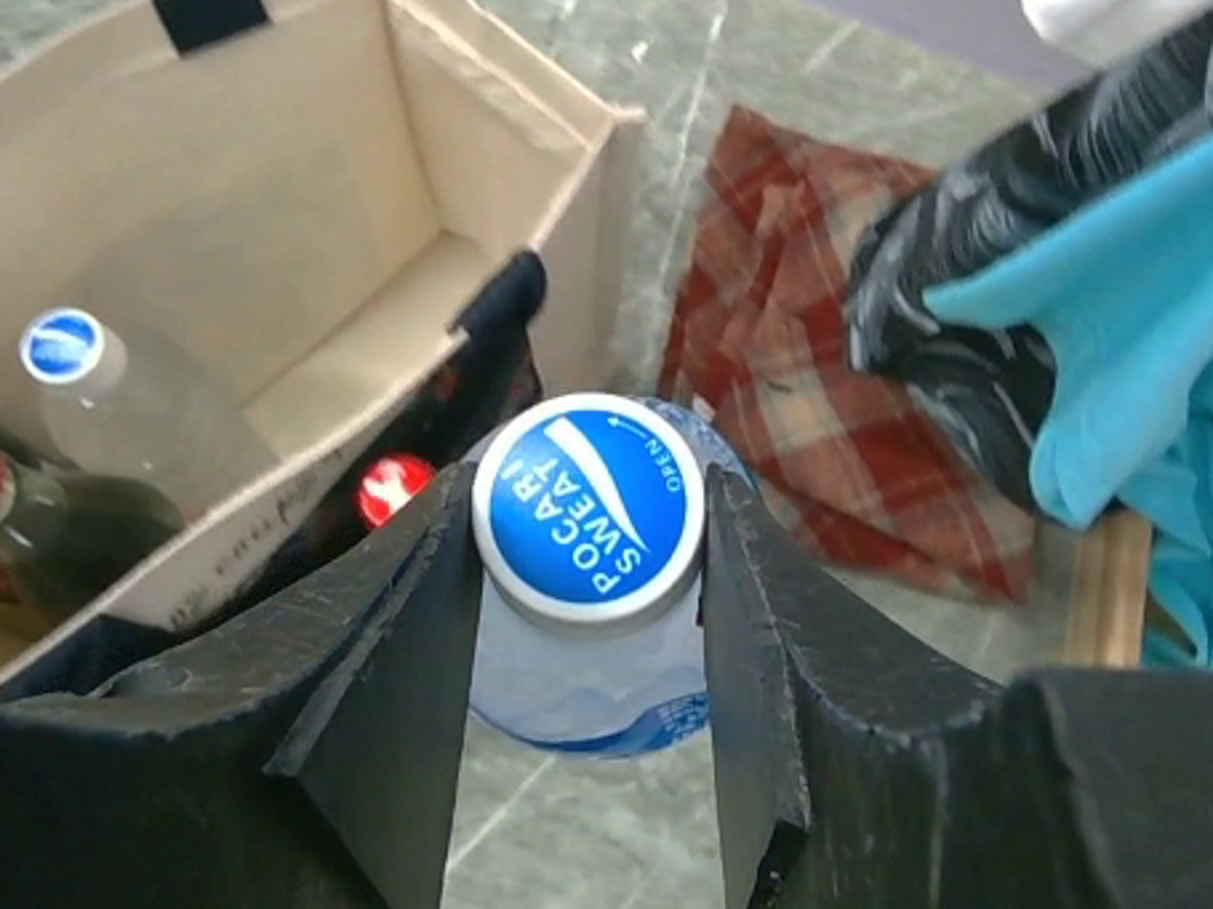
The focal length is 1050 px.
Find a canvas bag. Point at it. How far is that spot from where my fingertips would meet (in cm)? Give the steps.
Where the fingertips would meet: at (589, 492), depth ≈ 14.9 cm
Canvas bag: at (297, 161), depth ≈ 48.0 cm
Ahead = object depth - fingertip depth = 48.0 - 14.9 = 33.1 cm
Right of the fingertips ≈ -14.6 cm
Down from the fingertips ≈ -11.0 cm
Total distance = √(ahead² + right² + down²) = √(33.1² + (-14.6)² + (-11.0)²) = 37.8 cm
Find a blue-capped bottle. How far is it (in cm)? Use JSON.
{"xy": [587, 489], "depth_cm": 13.4}
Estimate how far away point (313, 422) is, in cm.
59.4
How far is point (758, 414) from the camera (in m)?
0.57
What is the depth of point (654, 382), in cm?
61.6
